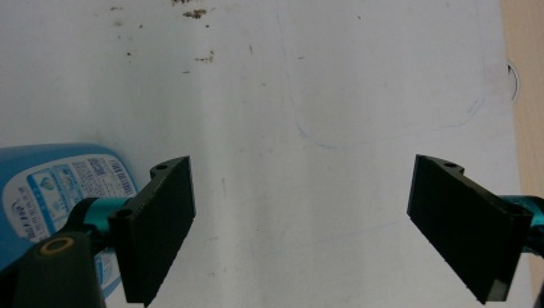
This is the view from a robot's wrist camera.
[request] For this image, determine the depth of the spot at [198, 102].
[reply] 20.5 centimeters from the camera.
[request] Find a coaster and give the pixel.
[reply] I can't find the coaster in this picture.
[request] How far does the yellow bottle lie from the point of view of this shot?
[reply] I can't see the yellow bottle here.
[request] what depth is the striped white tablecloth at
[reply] No striped white tablecloth in view, so I can't say.
